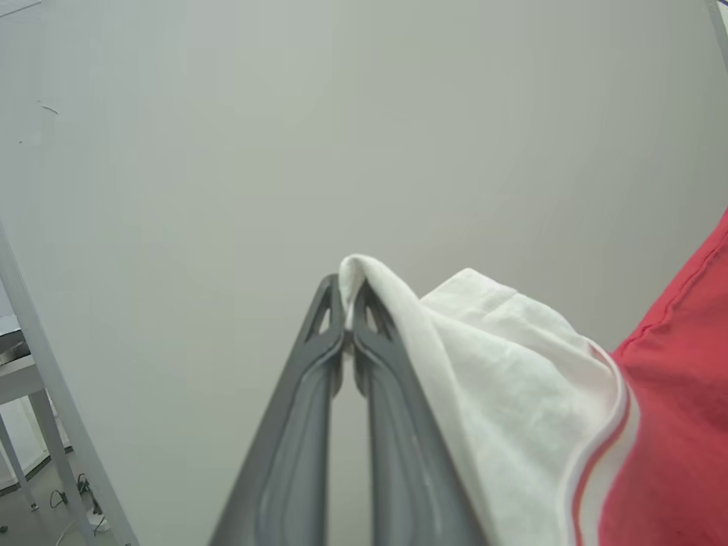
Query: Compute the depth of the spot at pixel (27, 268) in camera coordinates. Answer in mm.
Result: 434
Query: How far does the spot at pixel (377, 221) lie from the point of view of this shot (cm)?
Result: 52.1
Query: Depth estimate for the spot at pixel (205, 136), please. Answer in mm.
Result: 458
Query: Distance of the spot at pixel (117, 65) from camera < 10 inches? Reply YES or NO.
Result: NO
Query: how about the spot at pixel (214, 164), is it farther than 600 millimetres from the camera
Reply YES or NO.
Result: NO
